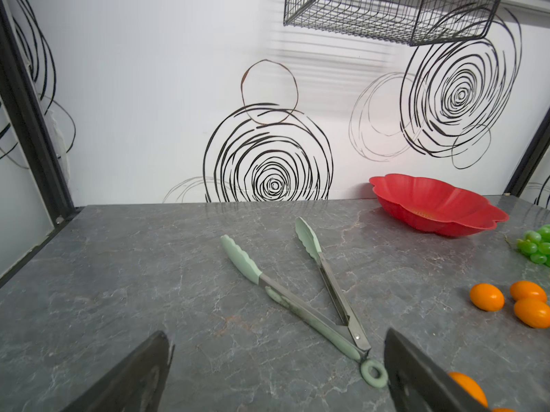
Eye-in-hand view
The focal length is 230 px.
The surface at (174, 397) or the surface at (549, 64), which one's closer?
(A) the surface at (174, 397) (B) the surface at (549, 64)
(A) the surface at (174, 397)
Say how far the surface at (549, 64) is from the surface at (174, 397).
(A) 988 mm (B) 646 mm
(A) 988 mm
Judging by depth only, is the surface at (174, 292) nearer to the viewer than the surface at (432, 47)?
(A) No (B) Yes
(B) Yes
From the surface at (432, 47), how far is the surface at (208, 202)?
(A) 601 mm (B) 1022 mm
(A) 601 mm
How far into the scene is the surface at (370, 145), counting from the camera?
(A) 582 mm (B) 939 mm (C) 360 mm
(A) 582 mm
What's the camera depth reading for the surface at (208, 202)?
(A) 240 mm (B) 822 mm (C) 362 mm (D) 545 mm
(D) 545 mm
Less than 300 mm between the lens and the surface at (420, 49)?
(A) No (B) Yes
(A) No
